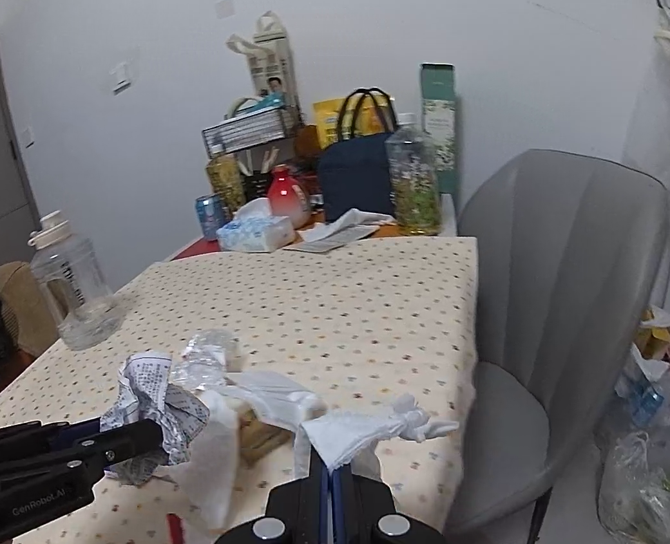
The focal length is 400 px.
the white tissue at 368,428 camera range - 4.5 inches.
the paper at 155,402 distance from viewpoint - 7.9 inches.
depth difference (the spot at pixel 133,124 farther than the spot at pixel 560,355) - 25.9 inches.
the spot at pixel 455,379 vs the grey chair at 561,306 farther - The grey chair at 561,306.
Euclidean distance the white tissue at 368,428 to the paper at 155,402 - 5.7 inches.
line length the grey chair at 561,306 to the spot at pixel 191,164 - 46.8 inches.
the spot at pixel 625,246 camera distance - 18.0 inches.
